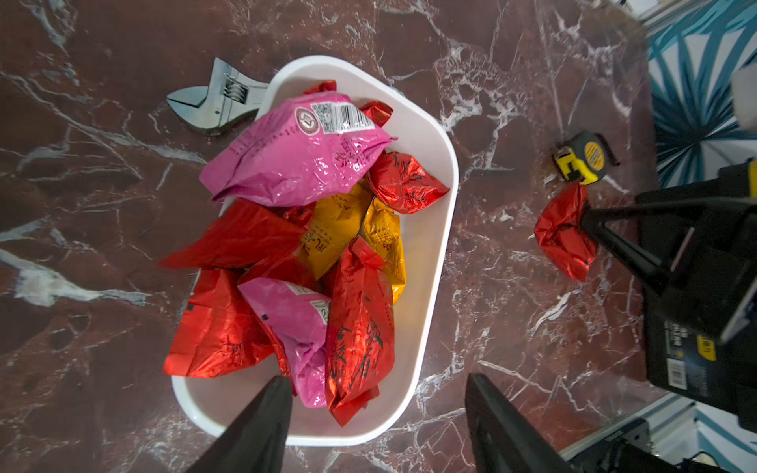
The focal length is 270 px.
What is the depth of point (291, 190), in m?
0.139
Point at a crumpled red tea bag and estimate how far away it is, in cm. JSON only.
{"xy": [562, 233], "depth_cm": 23.3}
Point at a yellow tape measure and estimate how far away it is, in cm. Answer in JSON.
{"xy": [584, 157], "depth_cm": 37.9}
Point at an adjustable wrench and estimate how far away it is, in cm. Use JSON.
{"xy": [217, 103], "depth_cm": 20.6}
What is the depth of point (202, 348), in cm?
14.2
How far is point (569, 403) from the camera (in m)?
0.384
